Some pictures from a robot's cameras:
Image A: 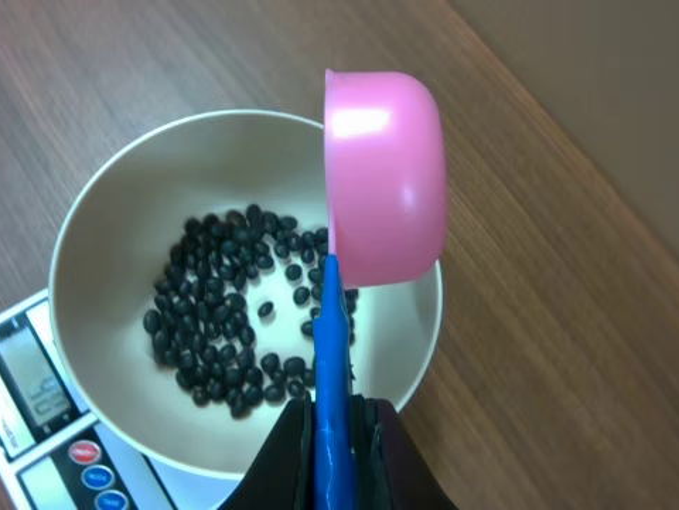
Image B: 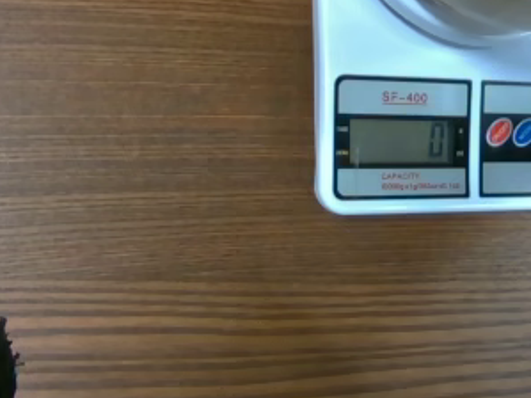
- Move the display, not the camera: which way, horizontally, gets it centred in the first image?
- Right
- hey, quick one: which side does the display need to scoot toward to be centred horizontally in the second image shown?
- Left
